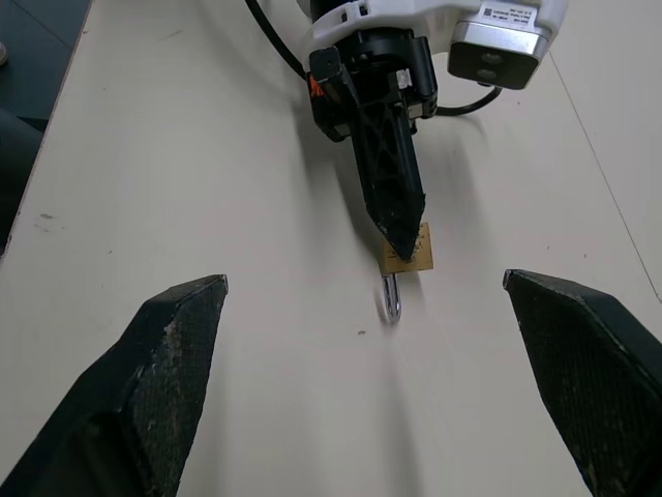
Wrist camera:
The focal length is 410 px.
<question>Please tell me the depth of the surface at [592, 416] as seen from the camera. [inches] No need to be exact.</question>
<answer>approx. 3 inches</answer>
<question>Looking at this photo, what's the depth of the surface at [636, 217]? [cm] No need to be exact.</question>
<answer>approx. 31 centimeters</answer>
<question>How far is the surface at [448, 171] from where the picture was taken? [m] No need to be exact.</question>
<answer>approx. 0.27 meters</answer>
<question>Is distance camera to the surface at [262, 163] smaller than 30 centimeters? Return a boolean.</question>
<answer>true</answer>
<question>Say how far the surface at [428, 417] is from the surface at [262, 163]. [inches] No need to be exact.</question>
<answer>approx. 6 inches</answer>
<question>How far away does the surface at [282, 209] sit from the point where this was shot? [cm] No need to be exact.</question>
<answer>approx. 22 centimeters</answer>
